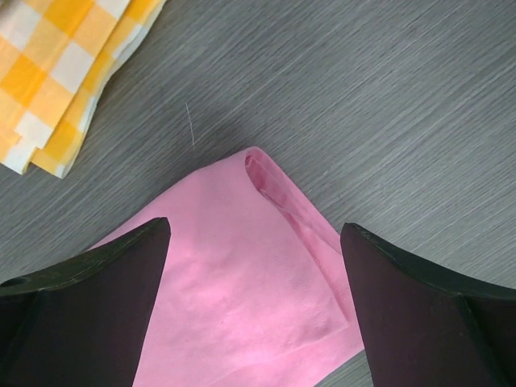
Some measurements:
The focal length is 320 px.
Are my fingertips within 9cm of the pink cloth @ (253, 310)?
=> No.
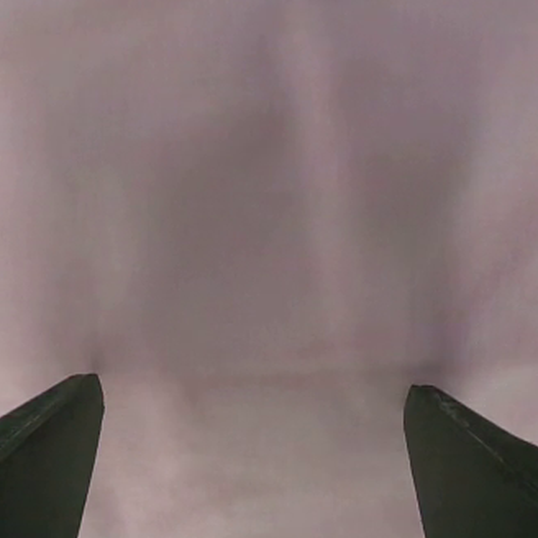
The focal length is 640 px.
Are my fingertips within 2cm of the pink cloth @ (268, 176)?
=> No.
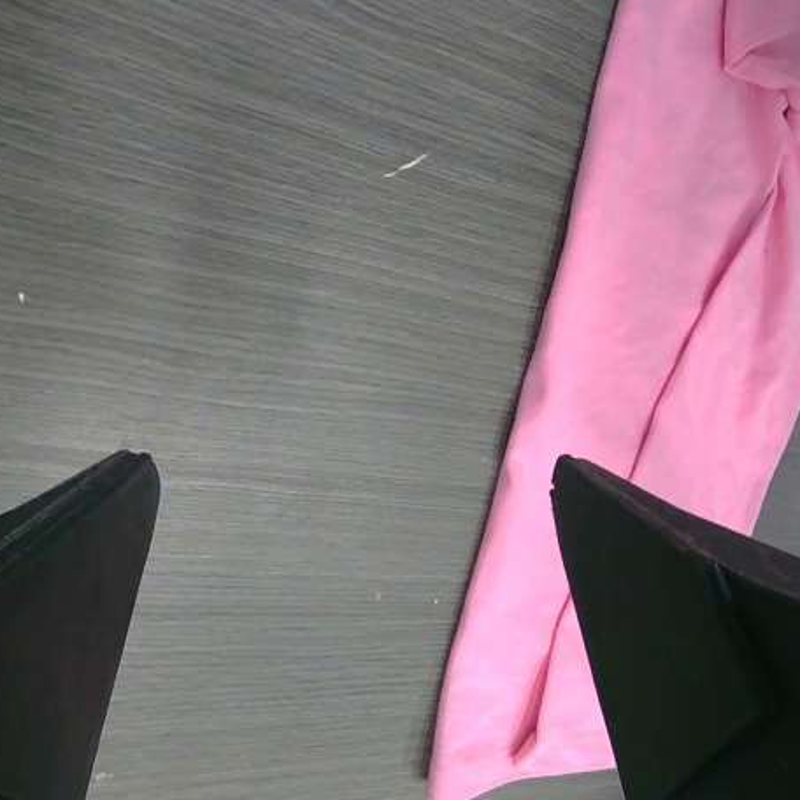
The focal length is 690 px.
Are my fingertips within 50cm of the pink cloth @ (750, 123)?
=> Yes.
